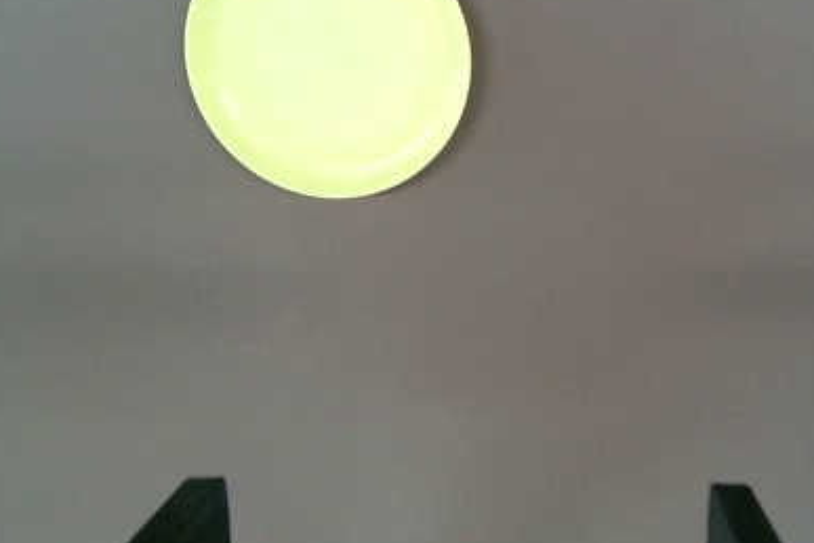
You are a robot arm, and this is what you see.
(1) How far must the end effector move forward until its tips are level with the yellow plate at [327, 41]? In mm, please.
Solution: 392
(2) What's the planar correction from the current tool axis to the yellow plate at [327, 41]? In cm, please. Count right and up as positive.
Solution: (-12.0, 12.5)
